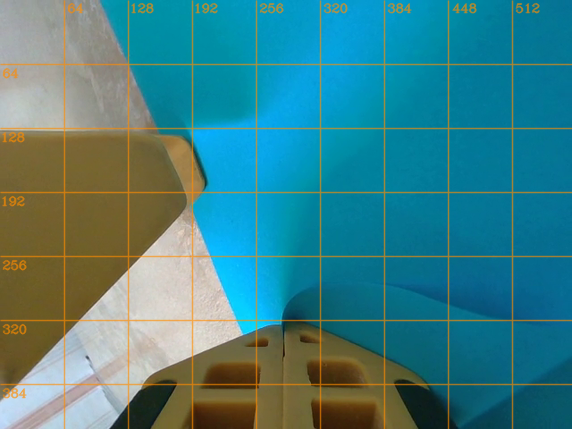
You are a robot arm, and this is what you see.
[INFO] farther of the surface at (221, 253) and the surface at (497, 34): surface at (221, 253)
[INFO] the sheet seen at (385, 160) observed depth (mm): 53
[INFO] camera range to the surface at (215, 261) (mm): 108
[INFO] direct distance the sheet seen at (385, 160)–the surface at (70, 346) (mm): 717
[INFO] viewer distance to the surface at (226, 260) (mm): 103
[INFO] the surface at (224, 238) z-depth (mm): 98
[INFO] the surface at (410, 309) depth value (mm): 60
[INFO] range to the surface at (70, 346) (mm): 606
